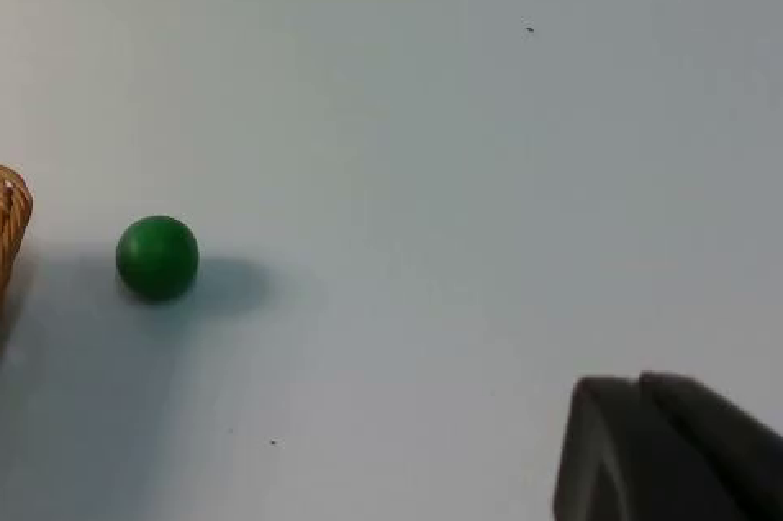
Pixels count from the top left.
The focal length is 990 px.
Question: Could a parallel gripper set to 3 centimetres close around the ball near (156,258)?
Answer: no

